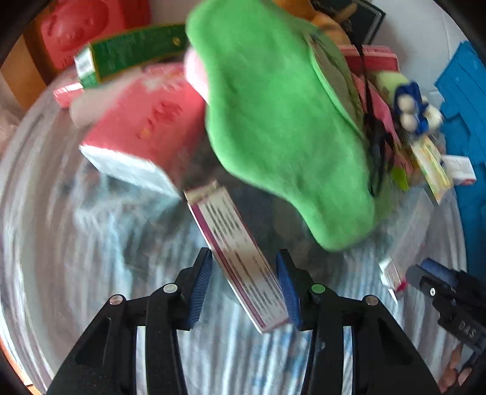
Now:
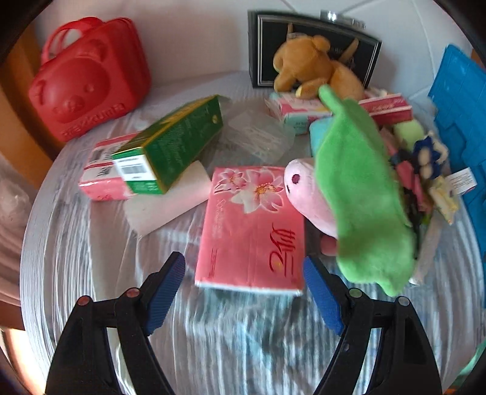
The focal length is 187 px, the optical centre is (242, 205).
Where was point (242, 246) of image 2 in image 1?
[126, 115]
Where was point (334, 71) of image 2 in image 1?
[315, 16]
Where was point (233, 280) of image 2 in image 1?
[102, 144]
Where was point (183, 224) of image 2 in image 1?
hidden
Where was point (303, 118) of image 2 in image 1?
hidden
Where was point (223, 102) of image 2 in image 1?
hidden
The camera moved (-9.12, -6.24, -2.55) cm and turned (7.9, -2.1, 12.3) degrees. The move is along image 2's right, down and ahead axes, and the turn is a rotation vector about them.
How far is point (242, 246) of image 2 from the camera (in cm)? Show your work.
Same point in image 1: (126, 115)
Lens distortion: too large to triangulate
Estimated depth ≈ 14.0 cm
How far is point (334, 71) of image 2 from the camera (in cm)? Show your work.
Same point in image 1: (315, 16)
Lens distortion: too large to triangulate
Estimated depth ≈ 21.1 cm
